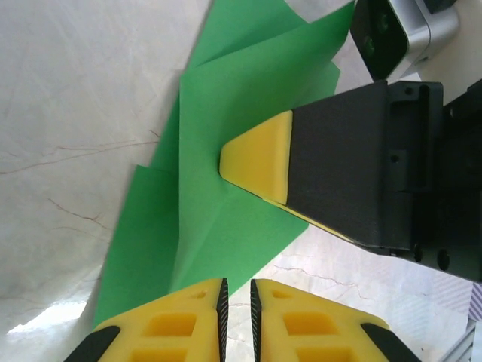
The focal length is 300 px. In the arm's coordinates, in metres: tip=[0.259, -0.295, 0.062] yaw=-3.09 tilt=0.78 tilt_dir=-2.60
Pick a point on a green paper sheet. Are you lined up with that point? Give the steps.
Green paper sheet: at (250, 47)
Going straight down, the gripper lands at: (170, 256)
Gap right in the picture ≈ 0.042 m
Gap up in the picture ≈ 0.092 m
Picture right, in the arm's axes = (cos(yaw), sin(yaw)) = (cos(-3.09), sin(-3.09)) = (-0.999, -0.052)
Picture up, in the arm's axes = (-sin(yaw), cos(yaw)) = (0.052, -0.999)
Move = gap right * picture right + gap up * picture up = 0.042 * (-0.999, -0.052) + 0.092 * (0.052, -0.999) = (-0.037, -0.094) m
Target = tip + move = (0.259, -0.295) + (-0.037, -0.094) = (0.222, -0.389) m
Length of the move = sqrt((-0.037)^2 + (-0.094)^2) = 0.101 m
Lined up (within 0.02 m)? 0.101 >= 0.02, so no
